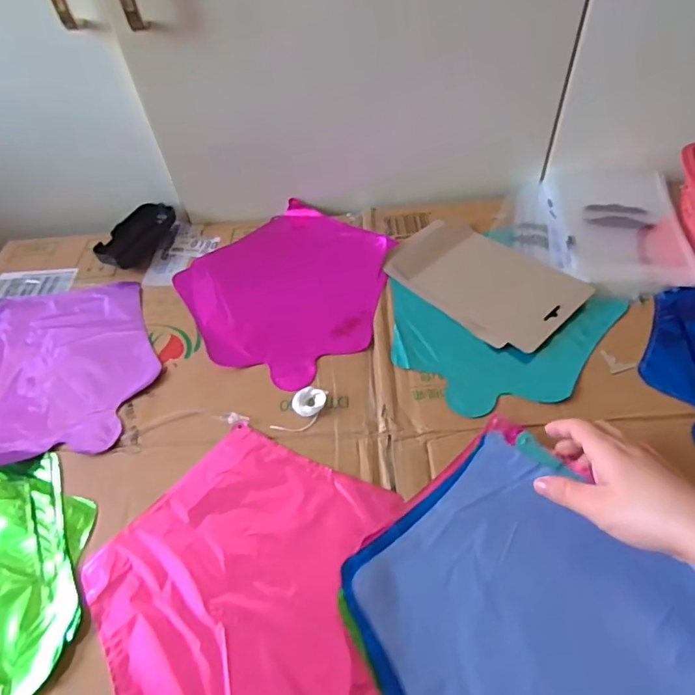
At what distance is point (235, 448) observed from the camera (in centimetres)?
44.8

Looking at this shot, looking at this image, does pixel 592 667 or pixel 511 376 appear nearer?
pixel 592 667

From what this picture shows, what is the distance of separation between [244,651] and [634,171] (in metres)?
0.690

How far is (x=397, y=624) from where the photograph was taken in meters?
0.351

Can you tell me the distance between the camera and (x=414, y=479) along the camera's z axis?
418mm

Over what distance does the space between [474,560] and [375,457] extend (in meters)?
0.111

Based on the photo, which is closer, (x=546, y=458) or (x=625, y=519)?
(x=625, y=519)

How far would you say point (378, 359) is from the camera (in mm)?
497

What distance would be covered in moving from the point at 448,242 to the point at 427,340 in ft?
0.501

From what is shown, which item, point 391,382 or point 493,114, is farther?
point 493,114

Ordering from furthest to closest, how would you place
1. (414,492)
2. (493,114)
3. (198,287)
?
(493,114) → (198,287) → (414,492)

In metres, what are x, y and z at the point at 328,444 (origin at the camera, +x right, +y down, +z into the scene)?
(-0.016, 0.085, 0.442)

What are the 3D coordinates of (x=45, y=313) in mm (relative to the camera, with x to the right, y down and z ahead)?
(-352, -39, 592)

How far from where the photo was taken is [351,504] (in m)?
0.406

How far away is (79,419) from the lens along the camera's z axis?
48.5cm

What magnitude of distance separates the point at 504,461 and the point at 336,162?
0.513m

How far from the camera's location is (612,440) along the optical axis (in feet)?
1.138

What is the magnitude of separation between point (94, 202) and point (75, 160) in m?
0.094

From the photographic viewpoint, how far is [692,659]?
33.7 cm

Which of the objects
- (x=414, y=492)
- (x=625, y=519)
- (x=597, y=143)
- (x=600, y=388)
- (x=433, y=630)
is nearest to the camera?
(x=625, y=519)

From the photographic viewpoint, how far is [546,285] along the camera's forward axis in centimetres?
52.9

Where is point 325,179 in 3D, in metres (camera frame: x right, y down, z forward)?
(-0.032, -0.249, 0.753)

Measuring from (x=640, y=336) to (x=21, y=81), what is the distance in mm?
1059
